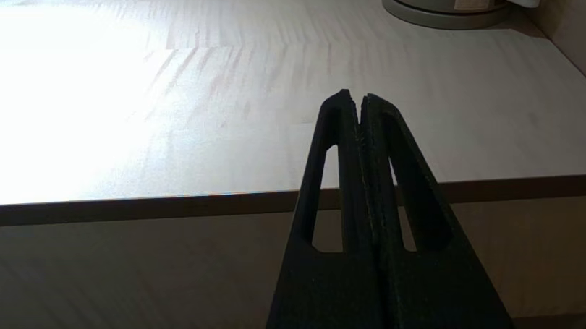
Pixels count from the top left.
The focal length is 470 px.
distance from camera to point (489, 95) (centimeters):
36.0
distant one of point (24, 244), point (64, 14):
point (64, 14)
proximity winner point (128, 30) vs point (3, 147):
point (3, 147)
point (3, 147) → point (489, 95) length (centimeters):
36.5
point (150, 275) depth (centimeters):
34.4
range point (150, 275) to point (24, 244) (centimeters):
8.2
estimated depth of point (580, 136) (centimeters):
32.0
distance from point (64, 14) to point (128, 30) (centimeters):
9.5
